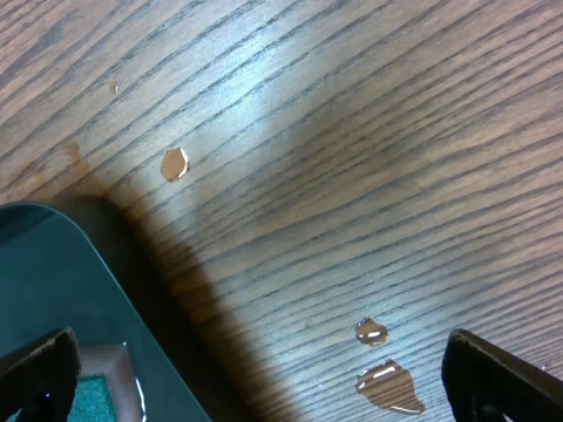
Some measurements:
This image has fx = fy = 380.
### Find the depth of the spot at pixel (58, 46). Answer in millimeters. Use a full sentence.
Measured from the camera, the spot at pixel (58, 46) is 154 millimeters away.

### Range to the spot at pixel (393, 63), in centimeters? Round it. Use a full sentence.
From the lens, the spot at pixel (393, 63) is about 15 centimeters away.

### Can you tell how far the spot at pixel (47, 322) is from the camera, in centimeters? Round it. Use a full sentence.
The distance from the camera to the spot at pixel (47, 322) is 19 centimeters.

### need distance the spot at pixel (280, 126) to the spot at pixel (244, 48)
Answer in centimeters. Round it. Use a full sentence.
A string stretched from the spot at pixel (280, 126) to the spot at pixel (244, 48) would measure 3 centimeters.

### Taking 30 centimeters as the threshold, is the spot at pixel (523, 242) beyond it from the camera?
No

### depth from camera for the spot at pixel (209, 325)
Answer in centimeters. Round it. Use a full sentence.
The spot at pixel (209, 325) lies at roughly 19 centimeters from the camera.

